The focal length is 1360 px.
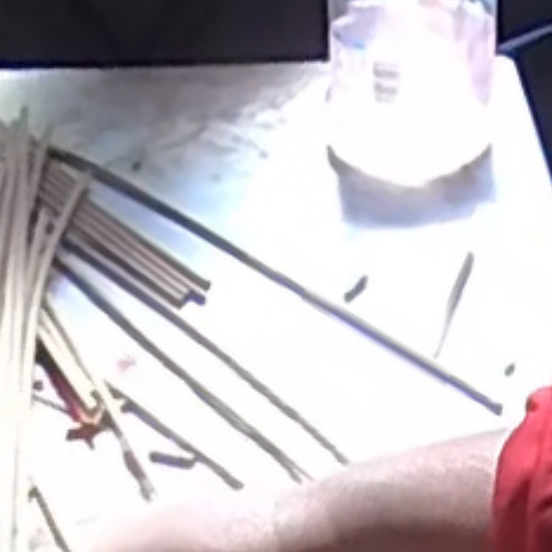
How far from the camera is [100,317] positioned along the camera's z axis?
62.5cm

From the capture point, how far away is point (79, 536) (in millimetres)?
516

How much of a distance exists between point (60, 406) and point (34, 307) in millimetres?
70

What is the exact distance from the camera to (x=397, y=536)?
0.34 m

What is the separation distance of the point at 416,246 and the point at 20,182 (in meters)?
0.22

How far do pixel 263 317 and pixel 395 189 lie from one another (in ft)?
0.44

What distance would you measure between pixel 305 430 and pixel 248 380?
0.04m

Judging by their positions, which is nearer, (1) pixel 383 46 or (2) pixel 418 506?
(2) pixel 418 506

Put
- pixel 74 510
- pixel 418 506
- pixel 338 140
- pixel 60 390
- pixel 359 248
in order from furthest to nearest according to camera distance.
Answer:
1. pixel 338 140
2. pixel 359 248
3. pixel 60 390
4. pixel 74 510
5. pixel 418 506

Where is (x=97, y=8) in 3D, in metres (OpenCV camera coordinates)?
(-0.137, -0.206, 1.052)

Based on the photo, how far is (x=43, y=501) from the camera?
52.9 cm

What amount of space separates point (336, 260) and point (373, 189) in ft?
0.22

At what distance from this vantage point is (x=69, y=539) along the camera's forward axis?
0.52 m

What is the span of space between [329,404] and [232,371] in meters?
0.05

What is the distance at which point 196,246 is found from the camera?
2.202 ft

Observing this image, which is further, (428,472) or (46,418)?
(46,418)

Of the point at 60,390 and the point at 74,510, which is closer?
the point at 74,510

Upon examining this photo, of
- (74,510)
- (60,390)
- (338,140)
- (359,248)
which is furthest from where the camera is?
(338,140)

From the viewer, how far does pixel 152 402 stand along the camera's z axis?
57.3 centimetres

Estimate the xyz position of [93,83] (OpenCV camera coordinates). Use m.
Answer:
(-0.111, -0.117, 0.833)

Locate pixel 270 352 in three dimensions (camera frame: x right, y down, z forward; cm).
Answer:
(-0.2, 3.3, 59.6)

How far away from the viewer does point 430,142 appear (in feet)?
2.44

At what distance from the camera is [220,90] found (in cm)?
82.6
